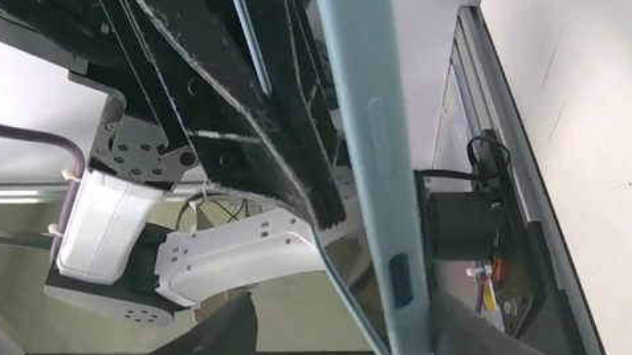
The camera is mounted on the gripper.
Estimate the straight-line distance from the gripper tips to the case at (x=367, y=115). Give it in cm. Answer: 7.0 cm
